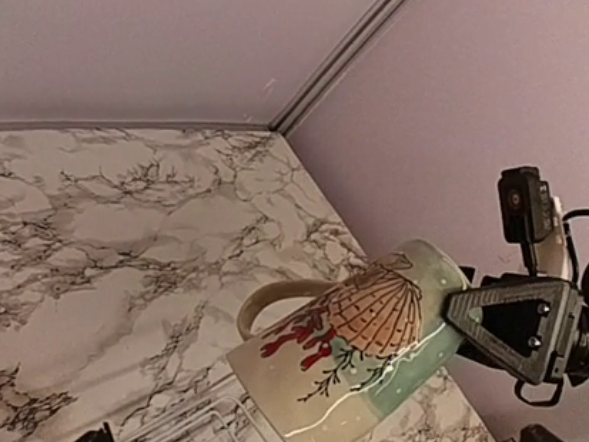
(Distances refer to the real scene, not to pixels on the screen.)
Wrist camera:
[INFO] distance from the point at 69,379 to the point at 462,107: 66.4cm.
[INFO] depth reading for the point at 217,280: 56.7cm.
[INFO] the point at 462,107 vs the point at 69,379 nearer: The point at 69,379.
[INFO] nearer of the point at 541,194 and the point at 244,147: The point at 541,194.
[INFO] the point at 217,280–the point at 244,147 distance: 29.3cm.
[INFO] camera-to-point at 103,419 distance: 37.2cm.
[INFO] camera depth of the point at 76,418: 35.7cm.
